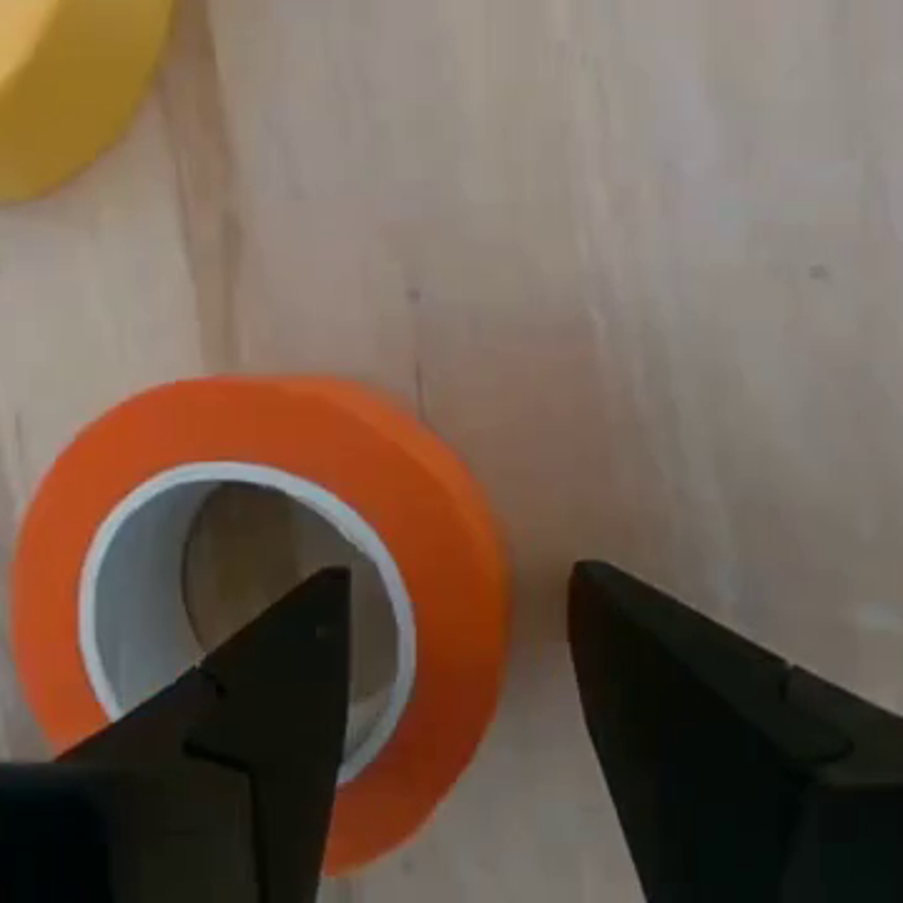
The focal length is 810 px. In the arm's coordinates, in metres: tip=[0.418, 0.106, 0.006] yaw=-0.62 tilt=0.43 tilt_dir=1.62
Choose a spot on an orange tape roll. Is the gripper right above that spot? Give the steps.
Orange tape roll: at (307, 437)
Where the gripper would land: (458, 592)
Gap right in the picture: about -0.014 m
Gap up in the picture: about 0.021 m
Picture right, in the arm's axes = (cos(yaw), sin(yaw)) = (cos(-0.62), sin(-0.62)) = (0.814, -0.581)
Picture up, in the arm's axes = (-sin(yaw), cos(yaw)) = (0.581, 0.814)
Move = gap right * picture right + gap up * picture up = -0.014 * (0.814, -0.581) + 0.021 * (0.581, 0.814) = (0.001, 0.025) m
Goal = tip + move = (0.418, 0.106) + (0.001, 0.025) = (0.419, 0.131) m
Length of the move = sqrt(0.001^2 + 0.025^2) = 0.025 m
Lined up (within 0.02 m)? 0.025 >= 0.02, so no
